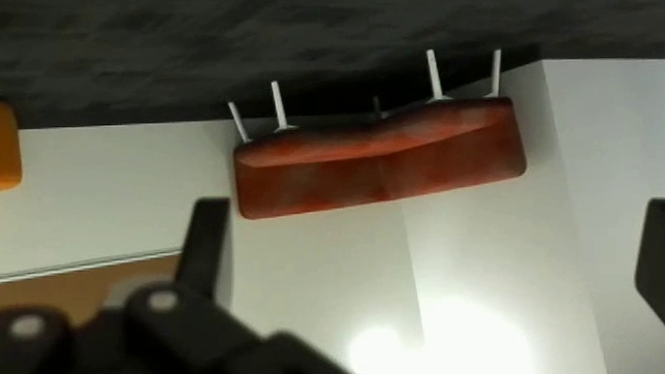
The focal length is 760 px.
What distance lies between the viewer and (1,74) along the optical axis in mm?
3238

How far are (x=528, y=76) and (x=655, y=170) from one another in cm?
107.2

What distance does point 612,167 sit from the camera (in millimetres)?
4727

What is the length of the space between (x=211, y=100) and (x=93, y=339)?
174.21 inches

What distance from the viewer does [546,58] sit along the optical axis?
15.180 ft

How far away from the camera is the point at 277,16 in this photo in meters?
3.052

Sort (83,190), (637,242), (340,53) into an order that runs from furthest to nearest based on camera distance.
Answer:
(637,242)
(83,190)
(340,53)

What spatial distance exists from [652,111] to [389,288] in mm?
2094

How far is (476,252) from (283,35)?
2275mm

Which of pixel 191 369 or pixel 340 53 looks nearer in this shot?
pixel 191 369

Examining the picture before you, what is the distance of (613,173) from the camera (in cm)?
471.9

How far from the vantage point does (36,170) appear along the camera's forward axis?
4138 mm

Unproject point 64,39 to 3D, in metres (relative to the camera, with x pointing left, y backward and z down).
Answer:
(1.058, -2.910, -0.581)

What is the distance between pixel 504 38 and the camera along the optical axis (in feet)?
13.356

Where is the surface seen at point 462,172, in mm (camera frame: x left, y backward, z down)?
(-789, -4708, -97)

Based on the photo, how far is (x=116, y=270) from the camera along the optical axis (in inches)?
168.84

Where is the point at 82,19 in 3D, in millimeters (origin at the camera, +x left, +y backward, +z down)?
(919, -2704, -616)

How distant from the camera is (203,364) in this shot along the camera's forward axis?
3.78 inches

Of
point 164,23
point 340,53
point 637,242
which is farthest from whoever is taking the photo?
point 637,242

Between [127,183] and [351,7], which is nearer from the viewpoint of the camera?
[351,7]

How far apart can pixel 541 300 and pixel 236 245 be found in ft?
6.122

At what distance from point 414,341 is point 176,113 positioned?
90.04 inches

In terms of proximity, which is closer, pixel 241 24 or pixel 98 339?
pixel 98 339
